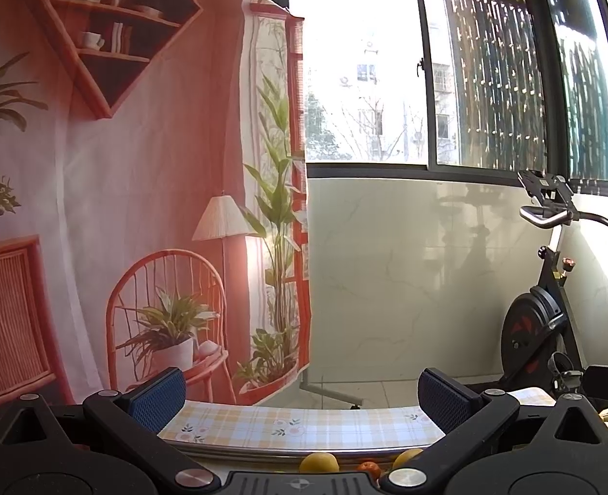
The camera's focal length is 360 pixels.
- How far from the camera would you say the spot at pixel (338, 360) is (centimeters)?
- Close to 168.0 centimeters.
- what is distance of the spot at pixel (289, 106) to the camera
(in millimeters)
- It's roughly 1309 millimeters from the lens.
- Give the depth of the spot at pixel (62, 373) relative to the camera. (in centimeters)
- The spot at pixel (62, 373) sits about 61.6 centimeters away.
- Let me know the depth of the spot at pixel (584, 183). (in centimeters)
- 138.8 centimeters, roughly.
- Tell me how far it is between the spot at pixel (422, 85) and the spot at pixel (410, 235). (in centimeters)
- It comes to 76.6 centimeters.
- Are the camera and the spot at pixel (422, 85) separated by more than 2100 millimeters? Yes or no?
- No
